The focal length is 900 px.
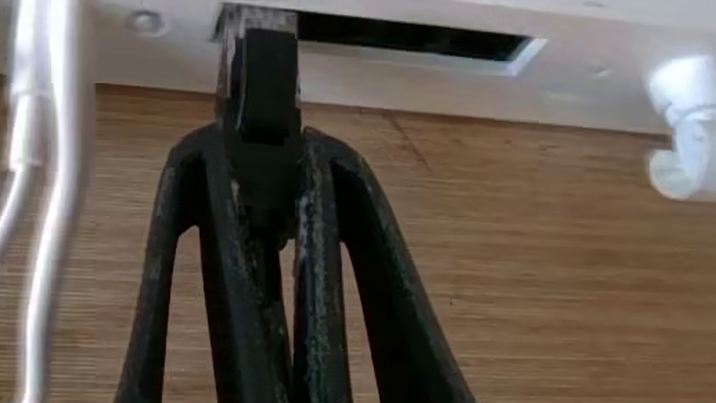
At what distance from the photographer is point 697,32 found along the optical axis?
15.6 cm

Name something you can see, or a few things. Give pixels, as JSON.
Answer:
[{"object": "ethernet cable", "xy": [263, 86]}]

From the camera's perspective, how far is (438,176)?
0.536ft

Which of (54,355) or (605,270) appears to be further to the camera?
(605,270)

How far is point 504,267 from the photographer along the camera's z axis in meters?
0.161

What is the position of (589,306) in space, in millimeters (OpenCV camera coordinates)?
(37, 18, 163)

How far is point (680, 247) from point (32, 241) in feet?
0.372

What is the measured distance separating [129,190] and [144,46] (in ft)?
0.076

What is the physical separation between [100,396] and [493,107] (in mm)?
85

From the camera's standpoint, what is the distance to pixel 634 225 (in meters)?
0.173

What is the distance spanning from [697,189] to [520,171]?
0.029 m

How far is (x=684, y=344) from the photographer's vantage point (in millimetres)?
166

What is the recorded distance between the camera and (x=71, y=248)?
0.428ft

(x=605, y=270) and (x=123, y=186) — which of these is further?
(x=605, y=270)

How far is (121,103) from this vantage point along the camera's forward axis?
149 millimetres

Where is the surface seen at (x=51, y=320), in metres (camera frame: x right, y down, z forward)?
(-0.045, 0.017, 0.126)

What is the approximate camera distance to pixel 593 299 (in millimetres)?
164
